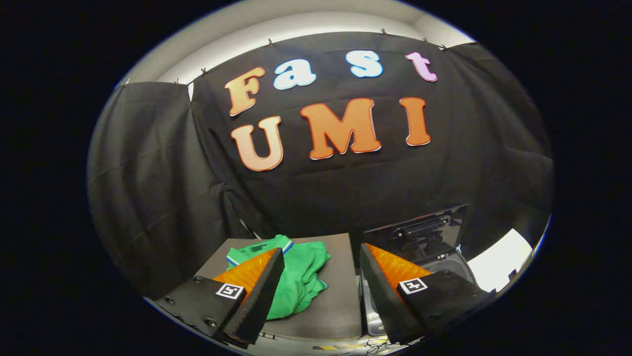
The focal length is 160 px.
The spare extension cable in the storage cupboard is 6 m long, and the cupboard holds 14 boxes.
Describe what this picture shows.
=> A fisheye view shows a gripper with black and orange fingers in front of a crumpled green cloth item, with colourful letters reading "Fast UMI" on a black curtain behind.
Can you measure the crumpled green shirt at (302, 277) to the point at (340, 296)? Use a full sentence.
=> The distance separating the crumpled green shirt at (302, 277) and the point at (340, 296) is roughly 8 centimeters.
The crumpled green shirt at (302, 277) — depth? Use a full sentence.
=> Relative to the camera, the crumpled green shirt at (302, 277) sits at a depth of 25 centimeters.
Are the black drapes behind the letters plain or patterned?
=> Plain
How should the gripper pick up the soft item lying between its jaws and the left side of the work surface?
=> Pinch a raised fold of the fabric gently and lift it slowly so it doesn't snag.
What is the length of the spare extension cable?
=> The spare extension cable is 6 m long.
